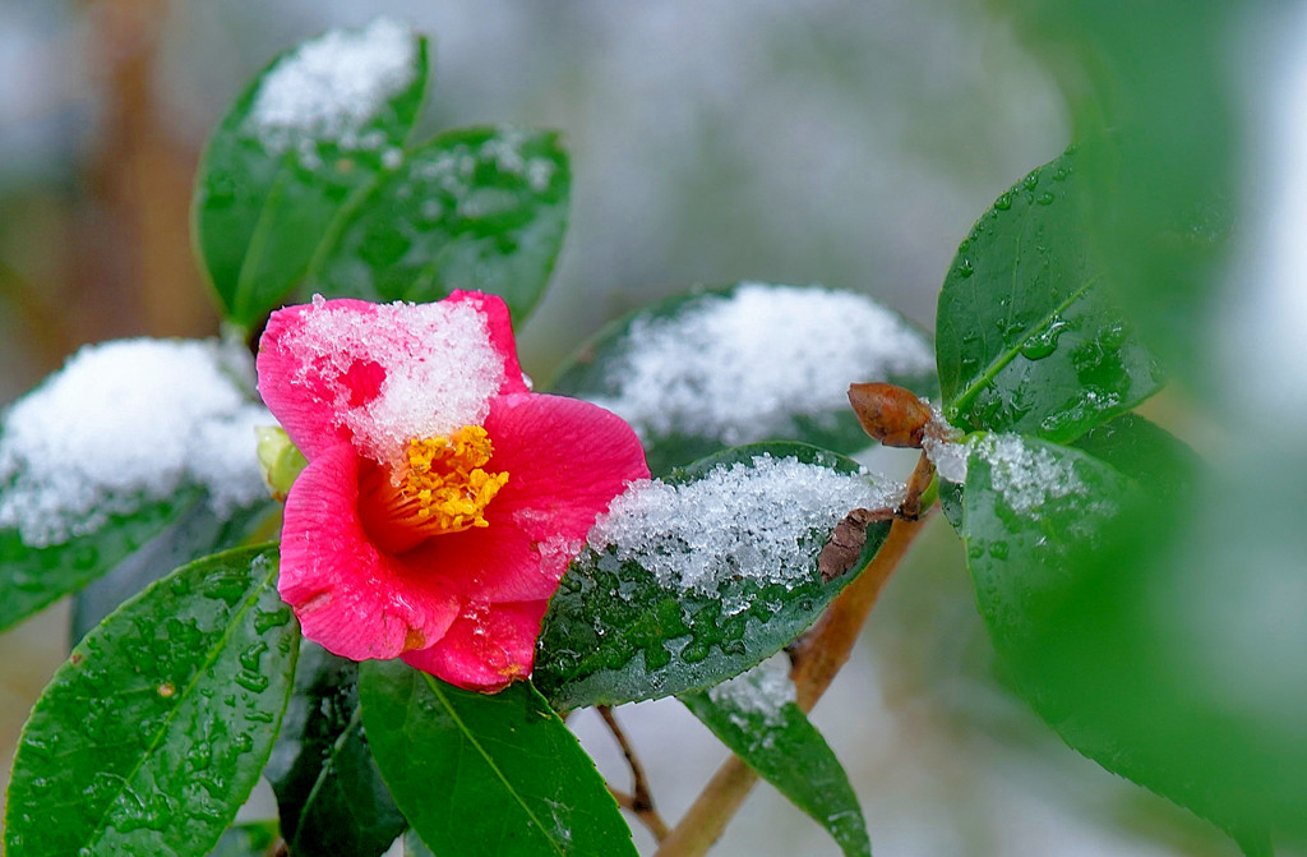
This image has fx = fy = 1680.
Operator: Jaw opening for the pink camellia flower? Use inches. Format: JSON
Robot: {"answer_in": 2.1}
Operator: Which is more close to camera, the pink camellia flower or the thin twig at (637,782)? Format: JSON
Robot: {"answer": "pink camellia flower"}
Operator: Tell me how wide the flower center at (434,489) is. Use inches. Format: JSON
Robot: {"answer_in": 0.5}
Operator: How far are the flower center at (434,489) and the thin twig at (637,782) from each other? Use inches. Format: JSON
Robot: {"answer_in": 3.0}
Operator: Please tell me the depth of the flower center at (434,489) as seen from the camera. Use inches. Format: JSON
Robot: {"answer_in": 8.5}
